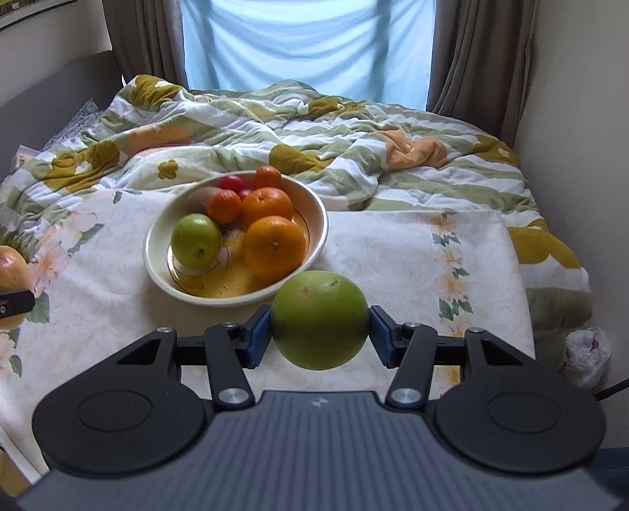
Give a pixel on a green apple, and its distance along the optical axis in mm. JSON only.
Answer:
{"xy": [319, 320], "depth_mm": 114}

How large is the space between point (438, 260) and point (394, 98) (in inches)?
51.18

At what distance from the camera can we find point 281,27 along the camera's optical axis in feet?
3.81

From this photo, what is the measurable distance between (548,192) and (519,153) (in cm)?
30.4

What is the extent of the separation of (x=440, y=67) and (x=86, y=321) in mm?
1432

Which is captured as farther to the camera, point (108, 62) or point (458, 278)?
point (108, 62)

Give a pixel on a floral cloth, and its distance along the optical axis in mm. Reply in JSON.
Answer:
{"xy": [413, 252], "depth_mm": 310}

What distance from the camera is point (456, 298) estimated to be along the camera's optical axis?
0.871ft

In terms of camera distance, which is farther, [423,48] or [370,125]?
[423,48]

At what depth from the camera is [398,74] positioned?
4.081 feet

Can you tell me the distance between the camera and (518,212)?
63.0 centimetres

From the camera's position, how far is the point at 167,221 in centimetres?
31.1

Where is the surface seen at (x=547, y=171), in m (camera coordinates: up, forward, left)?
(0.251, 0.785, -0.820)

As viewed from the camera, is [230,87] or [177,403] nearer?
[177,403]

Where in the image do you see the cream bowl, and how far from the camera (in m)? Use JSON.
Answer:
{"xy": [157, 271], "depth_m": 0.255}

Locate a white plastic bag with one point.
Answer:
[588, 352]

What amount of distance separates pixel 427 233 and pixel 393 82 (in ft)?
4.10

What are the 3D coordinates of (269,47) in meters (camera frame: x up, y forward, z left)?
(0.991, 1.247, 0.247)

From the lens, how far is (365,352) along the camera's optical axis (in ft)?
0.76

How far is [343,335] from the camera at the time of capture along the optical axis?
0.379 ft

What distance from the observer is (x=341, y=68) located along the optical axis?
1.27 metres
